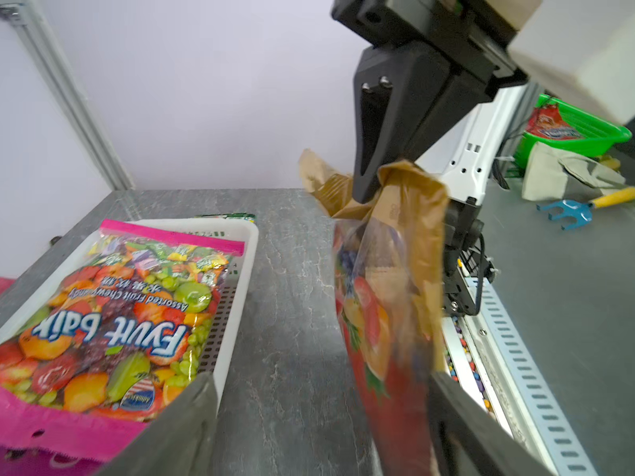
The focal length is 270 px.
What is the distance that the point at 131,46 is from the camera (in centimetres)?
55.9

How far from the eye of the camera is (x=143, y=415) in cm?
26.5

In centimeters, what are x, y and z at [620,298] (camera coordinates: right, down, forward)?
(49.4, 9.2, 43.4)

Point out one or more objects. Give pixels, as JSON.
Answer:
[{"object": "gold bag", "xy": [391, 263]}]

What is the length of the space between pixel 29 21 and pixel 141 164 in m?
0.30

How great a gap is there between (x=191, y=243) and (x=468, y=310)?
44.0cm

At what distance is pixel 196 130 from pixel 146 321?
0.50 m

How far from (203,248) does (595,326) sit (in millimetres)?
601

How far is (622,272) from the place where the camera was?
471mm

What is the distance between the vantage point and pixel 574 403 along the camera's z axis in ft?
1.09

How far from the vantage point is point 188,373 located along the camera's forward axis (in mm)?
297

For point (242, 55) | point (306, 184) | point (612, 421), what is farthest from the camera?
point (242, 55)

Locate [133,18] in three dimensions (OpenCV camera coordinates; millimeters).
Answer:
(-369, -412, 532)

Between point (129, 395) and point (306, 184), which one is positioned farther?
point (129, 395)

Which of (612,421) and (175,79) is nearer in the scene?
(612,421)

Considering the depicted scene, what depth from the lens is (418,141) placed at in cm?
13.8

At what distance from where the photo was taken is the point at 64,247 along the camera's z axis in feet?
1.84

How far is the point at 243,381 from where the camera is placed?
36.0 centimetres
